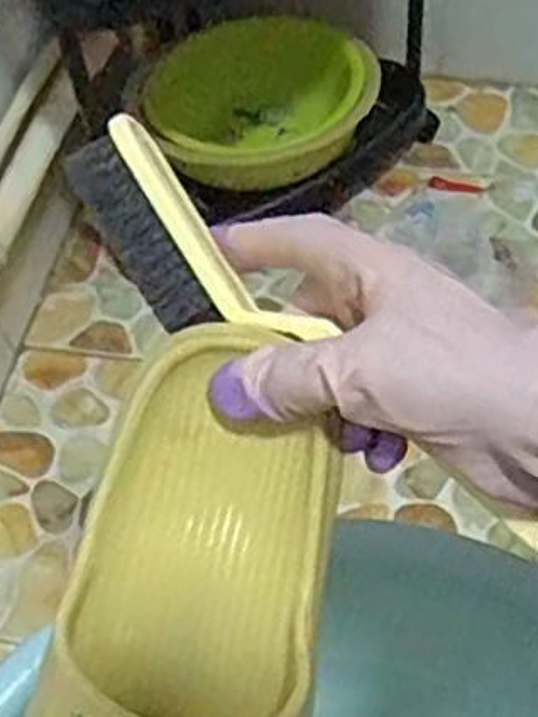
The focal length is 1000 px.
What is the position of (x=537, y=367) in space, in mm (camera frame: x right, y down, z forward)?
(90, 3, 329)

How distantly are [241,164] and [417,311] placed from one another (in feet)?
2.214

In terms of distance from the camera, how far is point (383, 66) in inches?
41.71

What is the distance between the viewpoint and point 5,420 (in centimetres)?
100.7

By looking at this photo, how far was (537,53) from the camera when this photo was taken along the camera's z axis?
3.655ft

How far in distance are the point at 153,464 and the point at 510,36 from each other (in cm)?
88.7

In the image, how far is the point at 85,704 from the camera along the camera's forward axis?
313 mm

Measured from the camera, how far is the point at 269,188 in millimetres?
1012

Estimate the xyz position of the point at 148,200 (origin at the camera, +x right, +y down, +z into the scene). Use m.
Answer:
(-0.044, -0.059, 0.385)

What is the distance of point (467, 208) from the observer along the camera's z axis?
1064 millimetres

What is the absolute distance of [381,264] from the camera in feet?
1.171

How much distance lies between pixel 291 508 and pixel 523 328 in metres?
0.105

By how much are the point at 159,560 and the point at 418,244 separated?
0.700 meters

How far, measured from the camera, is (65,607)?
34.1 cm

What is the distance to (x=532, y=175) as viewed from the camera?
108.7cm

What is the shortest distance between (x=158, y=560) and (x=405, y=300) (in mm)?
126

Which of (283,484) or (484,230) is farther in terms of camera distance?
(484,230)

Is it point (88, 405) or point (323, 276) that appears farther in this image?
point (88, 405)

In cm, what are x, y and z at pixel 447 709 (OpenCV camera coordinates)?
(11.1, 21.9, 60.5)

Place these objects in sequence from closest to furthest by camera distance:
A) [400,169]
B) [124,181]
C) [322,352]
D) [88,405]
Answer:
[322,352] → [124,181] → [88,405] → [400,169]

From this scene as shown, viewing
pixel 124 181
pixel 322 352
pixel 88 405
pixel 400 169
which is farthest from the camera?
pixel 400 169

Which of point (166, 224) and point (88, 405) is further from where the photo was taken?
point (88, 405)

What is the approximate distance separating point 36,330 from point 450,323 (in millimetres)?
771
